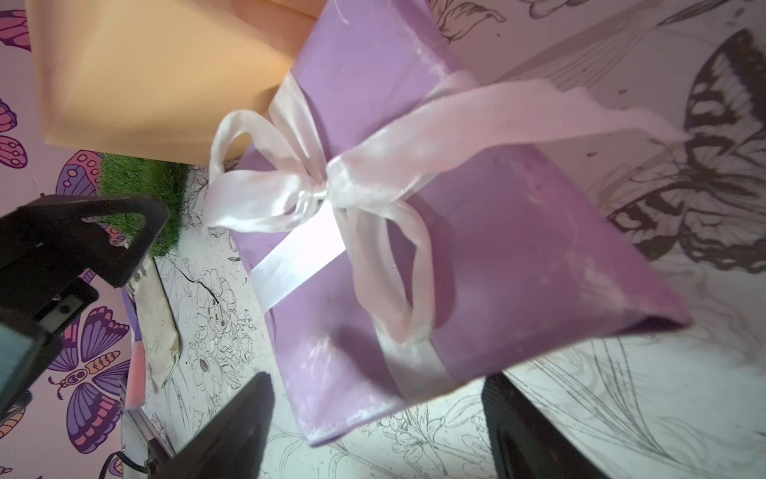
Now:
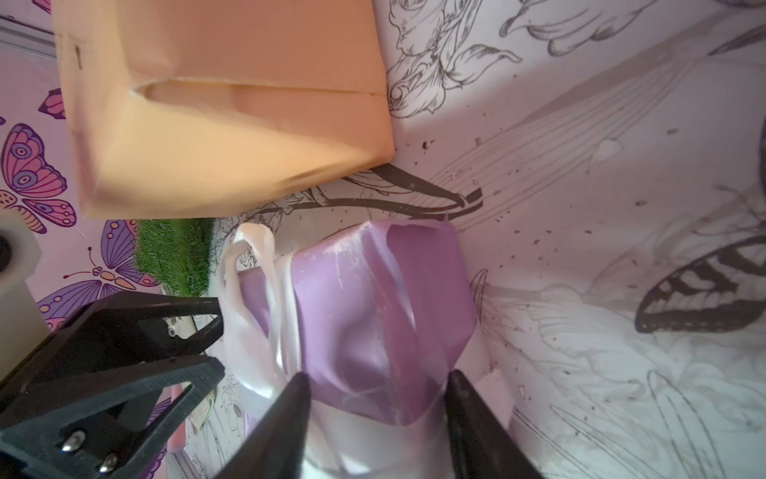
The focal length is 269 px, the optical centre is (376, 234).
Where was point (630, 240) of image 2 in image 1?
[580, 186]
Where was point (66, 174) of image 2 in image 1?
[19, 108]
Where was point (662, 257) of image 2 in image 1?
[603, 201]
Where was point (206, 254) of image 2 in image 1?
[178, 207]
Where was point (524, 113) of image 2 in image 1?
[503, 70]
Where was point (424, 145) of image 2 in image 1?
hidden
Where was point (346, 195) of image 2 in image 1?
hidden
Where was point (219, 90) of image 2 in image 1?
out of view
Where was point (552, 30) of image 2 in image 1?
out of view
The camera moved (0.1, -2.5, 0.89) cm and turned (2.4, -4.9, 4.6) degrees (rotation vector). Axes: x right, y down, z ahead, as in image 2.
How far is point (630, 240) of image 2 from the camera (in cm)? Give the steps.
Match in image 1: (580, 186)
Lens distortion: small
Without the rotation = (580, 186) rotated by (-2.4, 4.9, -4.6) degrees = (612, 176)
Disparity in y = 176 − 240 = -64 px
Pixels from centre = 176 − 234 = -58 px
Depth = (focal length × move down − pixels from centre × move ahead) ÷ disparity = (269 × (-2.5) − (-58) × 0.89) ÷ (-64) = (-672.5 − (-51.62)) ÷ (-64) = -620.88 ÷ (-64) = 9.7 cm
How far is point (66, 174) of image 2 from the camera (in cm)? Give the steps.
Match in image 1: (19, 108)
Lens distortion: small, but non-square pixels can throw off triangulation
Depth by eye ≈ 51.6 cm
